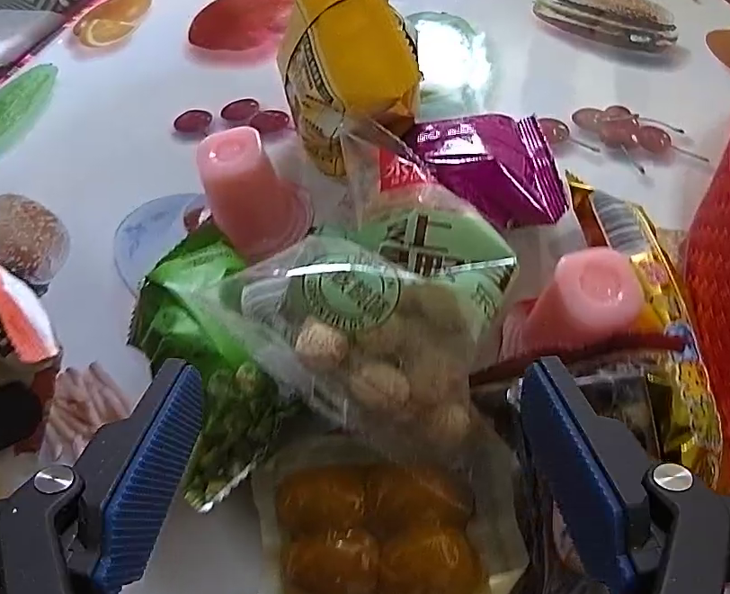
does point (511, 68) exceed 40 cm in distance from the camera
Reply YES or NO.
NO.
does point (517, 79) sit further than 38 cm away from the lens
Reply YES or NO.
NO.
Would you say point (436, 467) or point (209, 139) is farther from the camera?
Point (209, 139).
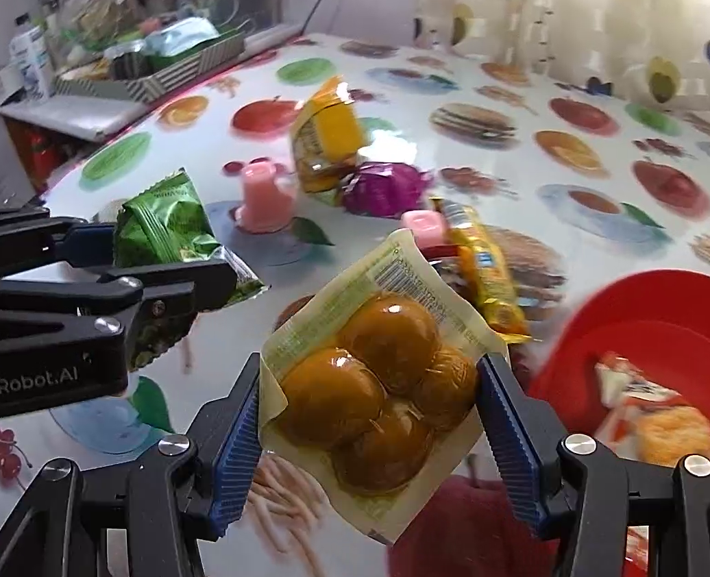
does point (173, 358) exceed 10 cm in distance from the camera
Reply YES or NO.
YES.
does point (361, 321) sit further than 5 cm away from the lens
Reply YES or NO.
YES.
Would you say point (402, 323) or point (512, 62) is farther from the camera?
Point (512, 62).
